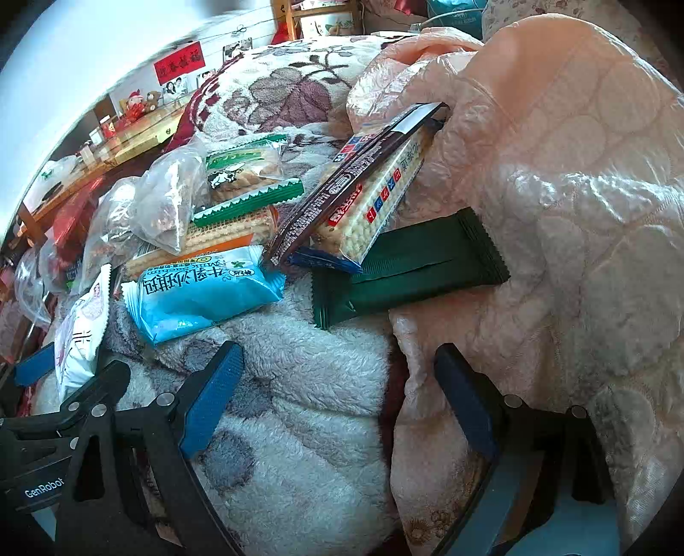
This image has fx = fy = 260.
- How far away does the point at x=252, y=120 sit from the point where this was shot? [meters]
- approx. 0.324 m
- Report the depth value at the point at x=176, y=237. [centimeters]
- approx. 11.0 cm
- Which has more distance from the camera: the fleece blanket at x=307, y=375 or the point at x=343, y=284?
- the point at x=343, y=284
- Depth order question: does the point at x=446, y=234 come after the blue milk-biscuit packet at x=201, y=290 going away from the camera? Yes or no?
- yes
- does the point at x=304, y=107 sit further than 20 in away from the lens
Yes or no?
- no
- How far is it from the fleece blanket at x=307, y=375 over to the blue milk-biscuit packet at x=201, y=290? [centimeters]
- approx. 5.8 cm
